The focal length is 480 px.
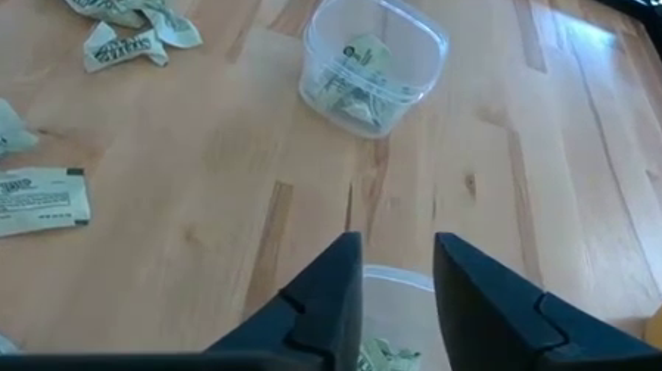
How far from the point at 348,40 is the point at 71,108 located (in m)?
0.162

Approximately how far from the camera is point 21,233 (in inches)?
8.58

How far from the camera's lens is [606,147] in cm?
39.8

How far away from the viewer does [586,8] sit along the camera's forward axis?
552mm

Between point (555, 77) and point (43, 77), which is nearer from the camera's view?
point (43, 77)

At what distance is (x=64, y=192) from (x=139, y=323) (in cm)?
7.1

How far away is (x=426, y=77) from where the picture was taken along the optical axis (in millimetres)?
294

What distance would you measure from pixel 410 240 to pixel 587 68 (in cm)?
32.1

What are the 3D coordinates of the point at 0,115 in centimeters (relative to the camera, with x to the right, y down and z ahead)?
(-15.4, -3.3, 23.4)

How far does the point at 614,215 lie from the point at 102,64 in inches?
14.28

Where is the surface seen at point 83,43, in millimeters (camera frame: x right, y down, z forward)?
(-144, -83, 287)

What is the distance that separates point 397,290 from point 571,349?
0.143m

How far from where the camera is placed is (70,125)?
10.04 inches

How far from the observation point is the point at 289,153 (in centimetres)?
28.8

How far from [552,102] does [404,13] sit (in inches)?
7.05

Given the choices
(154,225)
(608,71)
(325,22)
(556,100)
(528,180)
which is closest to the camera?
(154,225)

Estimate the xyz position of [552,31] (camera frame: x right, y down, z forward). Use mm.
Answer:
(234, -163, 488)

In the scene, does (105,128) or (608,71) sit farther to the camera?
(608,71)

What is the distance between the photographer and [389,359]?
221 mm

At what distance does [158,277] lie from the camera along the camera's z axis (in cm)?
22.5

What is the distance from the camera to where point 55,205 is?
22.3 centimetres

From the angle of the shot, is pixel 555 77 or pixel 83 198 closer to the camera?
pixel 83 198

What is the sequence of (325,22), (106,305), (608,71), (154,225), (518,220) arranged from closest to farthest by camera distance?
1. (106,305)
2. (154,225)
3. (325,22)
4. (518,220)
5. (608,71)
